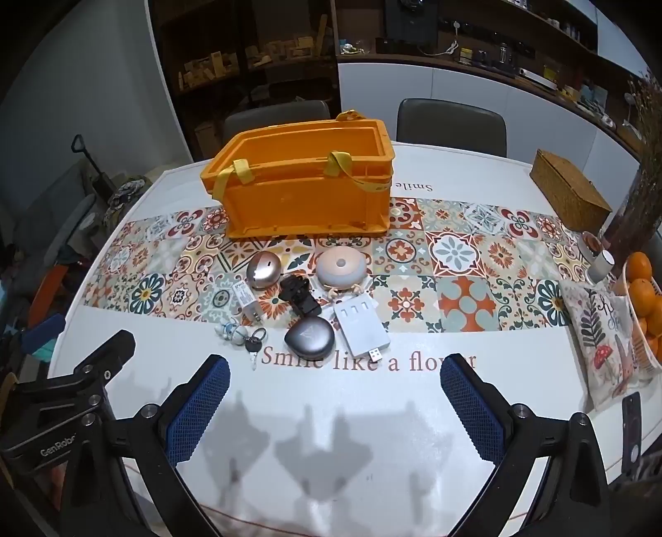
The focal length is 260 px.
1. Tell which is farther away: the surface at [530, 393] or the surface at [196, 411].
The surface at [530, 393]
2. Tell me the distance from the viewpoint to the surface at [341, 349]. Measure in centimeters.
31.0 cm
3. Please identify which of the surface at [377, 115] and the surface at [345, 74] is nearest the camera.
The surface at [345, 74]
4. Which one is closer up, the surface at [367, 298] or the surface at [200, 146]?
The surface at [367, 298]
